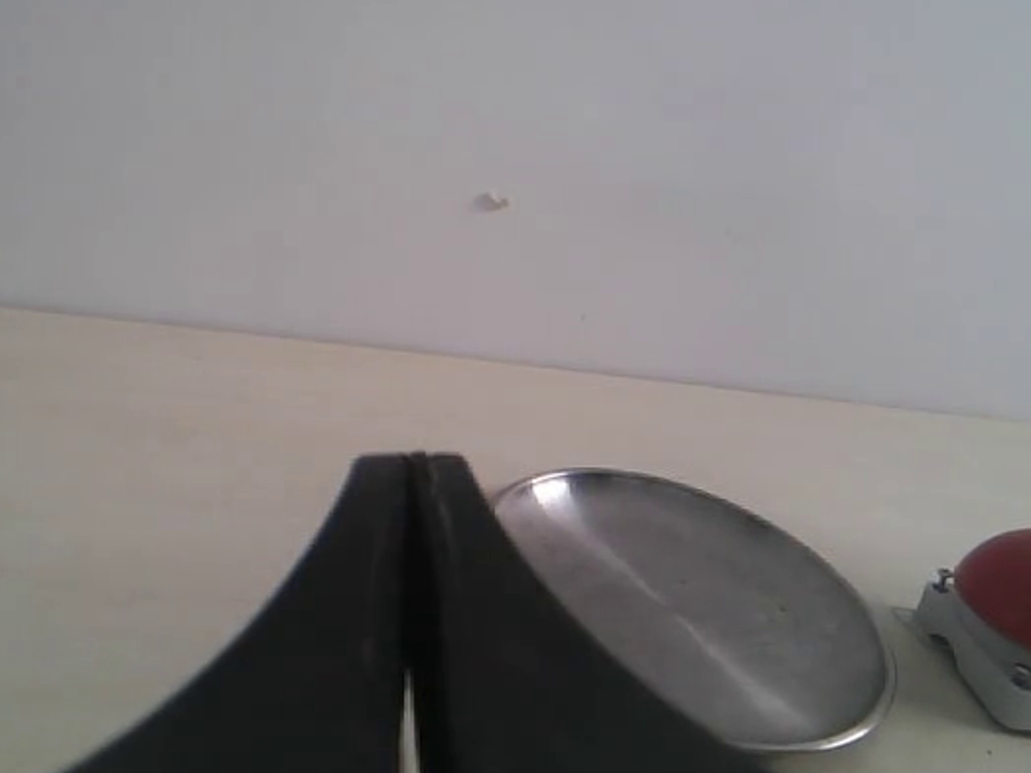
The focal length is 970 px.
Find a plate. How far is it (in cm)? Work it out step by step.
Location: (706, 594)
Endpoints: (536, 477), (870, 720)
Apparent span = sqrt((870 - 536)^2 + (720 - 477)^2) = 413 px
Real span: about 19.7 cm
Distance from the camera = focal length * real span / apparent span = 970 * 19.7 / 413 = 46.3 cm
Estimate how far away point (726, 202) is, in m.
0.719
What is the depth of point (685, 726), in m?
0.066
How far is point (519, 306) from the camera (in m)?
0.737
